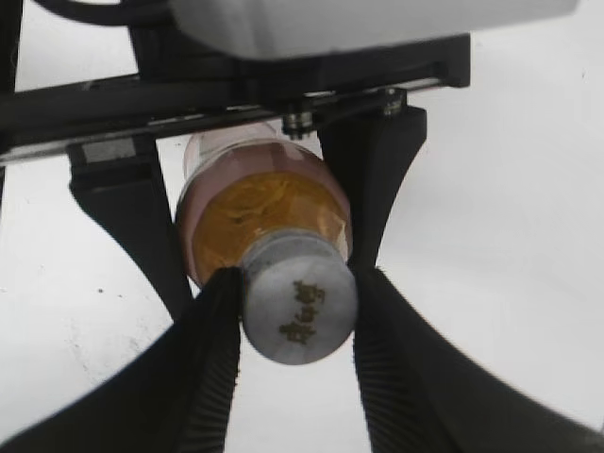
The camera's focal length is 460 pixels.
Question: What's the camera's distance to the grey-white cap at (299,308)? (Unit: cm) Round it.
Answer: Around 10 cm

